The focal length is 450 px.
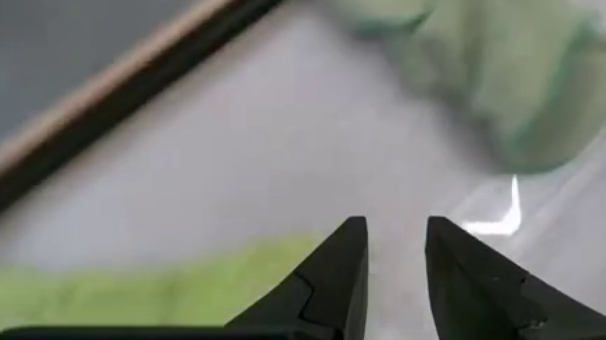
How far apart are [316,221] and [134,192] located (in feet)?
0.444

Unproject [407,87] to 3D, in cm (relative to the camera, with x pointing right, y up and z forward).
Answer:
(8.3, 6.5, 34.6)

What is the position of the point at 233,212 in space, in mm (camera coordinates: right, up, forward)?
(-49, -31, 336)

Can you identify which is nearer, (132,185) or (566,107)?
(566,107)

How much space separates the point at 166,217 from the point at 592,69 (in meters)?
0.321

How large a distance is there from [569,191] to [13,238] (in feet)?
1.337

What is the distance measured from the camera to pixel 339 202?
0.329 metres

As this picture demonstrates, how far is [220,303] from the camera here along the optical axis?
0.995ft

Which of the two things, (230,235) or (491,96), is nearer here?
(491,96)

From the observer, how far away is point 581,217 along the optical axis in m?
0.307

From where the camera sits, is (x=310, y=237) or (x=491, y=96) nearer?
(x=491, y=96)

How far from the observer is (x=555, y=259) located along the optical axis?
0.302 meters

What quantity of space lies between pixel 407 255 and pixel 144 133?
21.8 cm

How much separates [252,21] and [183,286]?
20.9 cm

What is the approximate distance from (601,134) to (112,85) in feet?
1.236

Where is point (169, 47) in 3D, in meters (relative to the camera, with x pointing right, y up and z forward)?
(-0.101, 0.094, 0.358)

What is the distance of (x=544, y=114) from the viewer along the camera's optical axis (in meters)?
0.284

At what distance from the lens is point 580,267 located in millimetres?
299

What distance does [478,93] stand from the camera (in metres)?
0.289

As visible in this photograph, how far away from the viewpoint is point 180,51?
1.169 feet

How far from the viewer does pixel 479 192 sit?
1.050ft
